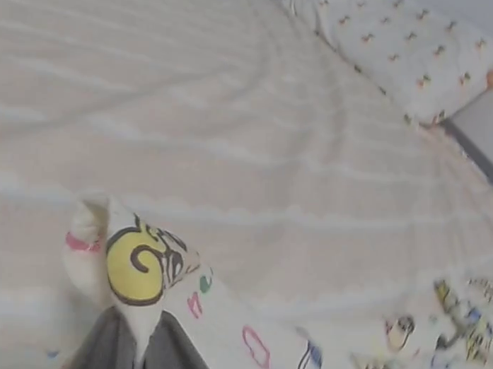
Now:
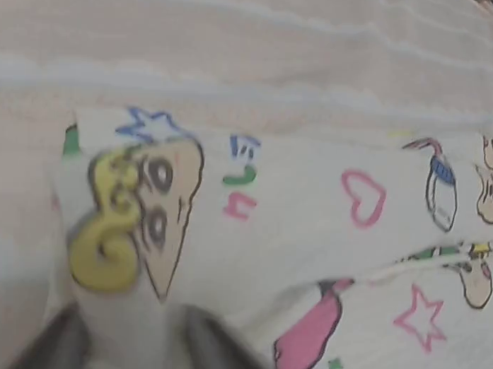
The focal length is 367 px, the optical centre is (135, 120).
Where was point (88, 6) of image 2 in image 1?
[8, 222]
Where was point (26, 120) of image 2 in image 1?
out of view
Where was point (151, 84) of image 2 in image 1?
[51, 315]
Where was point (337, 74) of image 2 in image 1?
[242, 280]
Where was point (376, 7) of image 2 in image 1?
[306, 177]
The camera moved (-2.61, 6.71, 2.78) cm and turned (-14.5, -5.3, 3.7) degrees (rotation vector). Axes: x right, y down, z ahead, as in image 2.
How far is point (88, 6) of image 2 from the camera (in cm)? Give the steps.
Same point in image 1: (8, 222)
Lens distortion: too large to triangulate
Estimated depth ≈ 18.1 cm
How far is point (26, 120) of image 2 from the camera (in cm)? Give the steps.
Same point in image 1: out of view, so can't triangulate
Estimated depth ≈ 12.9 cm
